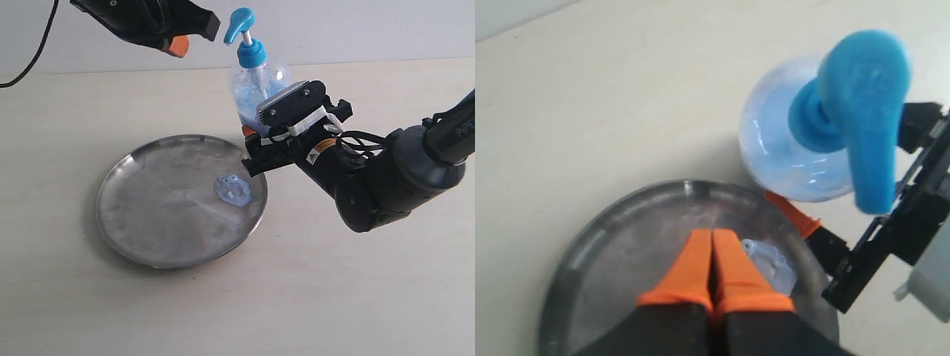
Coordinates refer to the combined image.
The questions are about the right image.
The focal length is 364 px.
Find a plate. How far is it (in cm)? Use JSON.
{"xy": [622, 253], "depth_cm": 35.4}
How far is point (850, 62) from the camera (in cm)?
10.8
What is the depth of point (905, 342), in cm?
35.0
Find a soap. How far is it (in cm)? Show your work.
Location: (772, 264)
Edges: (754, 240), (792, 289)
Apparent span = sqrt((792 - 754)^2 + (289 - 240)^2) = 62 px
Physical span: about 5.7 cm
Depth = focal length * physical span / apparent span = 364 * 5.7 / 62 = 33.5 cm
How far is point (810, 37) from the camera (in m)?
0.450
